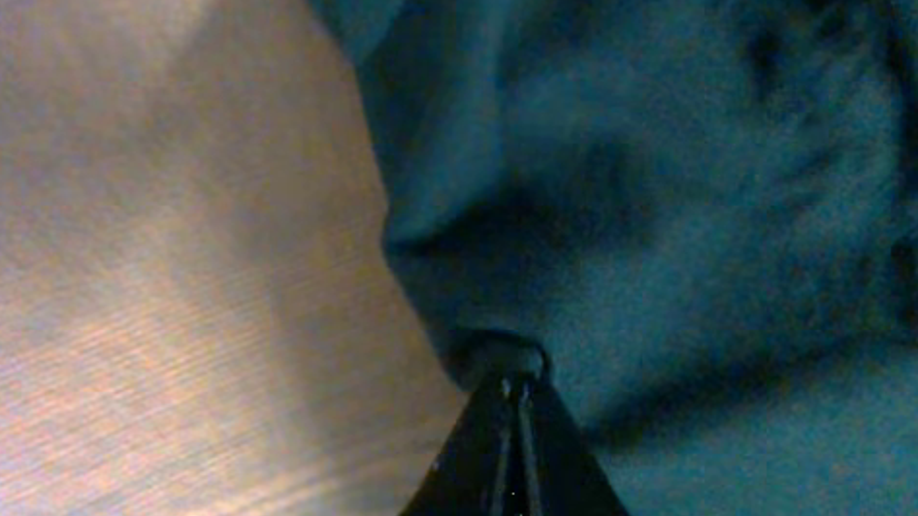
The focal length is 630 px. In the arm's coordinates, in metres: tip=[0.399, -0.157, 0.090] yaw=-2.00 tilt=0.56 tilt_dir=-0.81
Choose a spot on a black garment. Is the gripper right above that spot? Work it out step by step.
Black garment: at (754, 117)
Spot straight below the gripper: (449, 336)
Offset right in the picture ≈ 0.102 m
Offset up in the picture ≈ 0.066 m
Picture right, in the arm's axes = (cos(yaw), sin(yaw)) = (cos(-2.00), sin(-2.00)) = (-0.416, -0.909)
Picture up, in the arm's axes = (-sin(yaw), cos(yaw)) = (0.909, -0.416)
Move = offset right × picture right + offset up × picture up = 0.102 × (-0.416, -0.909) + 0.066 × (0.909, -0.416) = (0.018, -0.120) m
Goal = tip + move = (0.399, -0.157) + (0.018, -0.120) = (0.417, -0.277) m
Length of the move = √(0.018² + (-0.120)²) = 0.121 m
Lined up (within 0.02 m)? 0.121 ≥ 0.02, so no
